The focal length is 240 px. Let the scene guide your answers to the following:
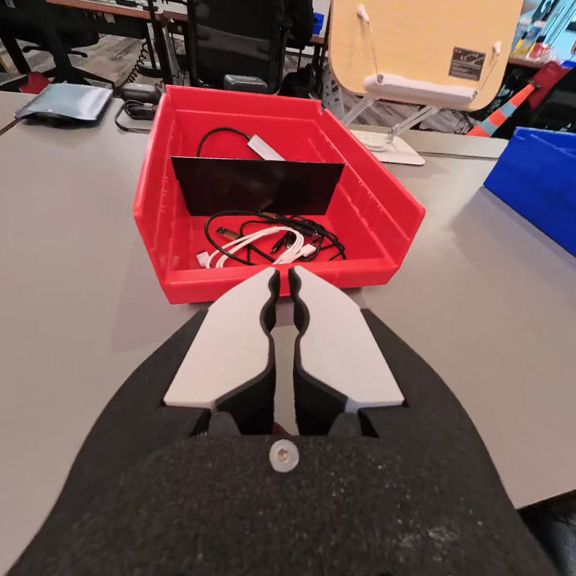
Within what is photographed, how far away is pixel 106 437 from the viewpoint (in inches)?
2.19

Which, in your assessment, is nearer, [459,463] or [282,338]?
[459,463]

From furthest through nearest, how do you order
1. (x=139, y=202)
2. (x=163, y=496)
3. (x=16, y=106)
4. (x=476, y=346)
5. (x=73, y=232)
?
(x=16, y=106) > (x=73, y=232) > (x=476, y=346) > (x=139, y=202) > (x=163, y=496)

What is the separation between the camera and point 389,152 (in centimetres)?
54.4

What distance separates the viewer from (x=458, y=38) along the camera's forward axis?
40.1 centimetres

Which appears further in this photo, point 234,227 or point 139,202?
point 234,227

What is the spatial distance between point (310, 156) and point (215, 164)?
17.8 cm

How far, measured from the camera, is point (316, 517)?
4.1 cm

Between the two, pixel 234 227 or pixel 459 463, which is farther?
pixel 234 227

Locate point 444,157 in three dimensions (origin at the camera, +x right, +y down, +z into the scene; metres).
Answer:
(0.378, -0.315, 0.585)

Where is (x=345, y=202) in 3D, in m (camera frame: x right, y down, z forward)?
(0.069, -0.103, 0.290)

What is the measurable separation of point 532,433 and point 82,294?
1.314 feet

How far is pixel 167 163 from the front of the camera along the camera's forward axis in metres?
0.233

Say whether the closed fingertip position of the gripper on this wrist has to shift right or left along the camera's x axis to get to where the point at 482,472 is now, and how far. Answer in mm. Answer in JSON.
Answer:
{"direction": "right", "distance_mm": 42}

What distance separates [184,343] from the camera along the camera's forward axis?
0.079m

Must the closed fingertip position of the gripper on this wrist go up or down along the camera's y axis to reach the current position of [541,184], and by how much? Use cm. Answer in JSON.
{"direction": "up", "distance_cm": 16.5}

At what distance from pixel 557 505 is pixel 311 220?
14.63 inches

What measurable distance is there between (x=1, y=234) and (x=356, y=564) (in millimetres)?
386

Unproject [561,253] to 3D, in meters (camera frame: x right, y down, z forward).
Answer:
(0.430, -0.054, 0.380)

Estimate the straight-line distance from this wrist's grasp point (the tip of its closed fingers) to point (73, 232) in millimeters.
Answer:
269

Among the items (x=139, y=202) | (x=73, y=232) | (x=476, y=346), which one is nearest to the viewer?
(x=139, y=202)

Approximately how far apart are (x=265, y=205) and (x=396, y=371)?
0.284 m

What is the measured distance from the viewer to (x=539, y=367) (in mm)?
237

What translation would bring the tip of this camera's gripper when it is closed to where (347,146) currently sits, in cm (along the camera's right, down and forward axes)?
(7.3, -16.0, 14.7)

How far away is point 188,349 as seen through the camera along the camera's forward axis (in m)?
0.078

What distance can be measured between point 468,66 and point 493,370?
0.517m

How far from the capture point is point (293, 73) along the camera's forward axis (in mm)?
1899
